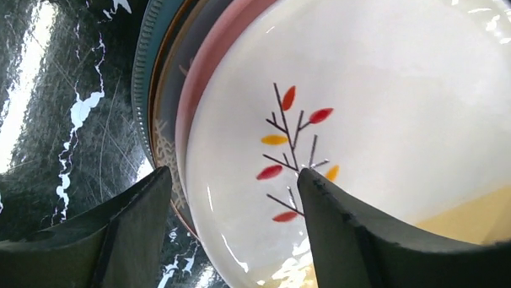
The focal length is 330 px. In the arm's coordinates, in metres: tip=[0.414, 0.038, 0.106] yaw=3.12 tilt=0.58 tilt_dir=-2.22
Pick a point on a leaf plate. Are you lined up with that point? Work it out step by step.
Leaf plate: at (376, 95)
Going straight down, the gripper lands at: (225, 155)
Offset right in the picture ≈ 0.081 m
Offset up in the picture ≈ 0.026 m
Picture right, in the arm's axes = (cos(yaw), sin(yaw)) = (cos(3.12), sin(3.12)) = (-1.000, 0.022)
Picture up, in the arm's axes = (-sin(yaw), cos(yaw)) = (-0.022, -1.000)
Move = offset right * picture right + offset up * picture up = 0.081 * (-1.000, 0.022) + 0.026 * (-0.022, -1.000) = (-0.082, -0.024) m
Goal = tip + move = (0.414, 0.038) + (-0.082, -0.024) = (0.332, 0.014) m
Length of the move = sqrt((-0.082)^2 + (-0.024)^2) = 0.085 m
Lined up (within 0.02 m)? 0.085 >= 0.02, so no
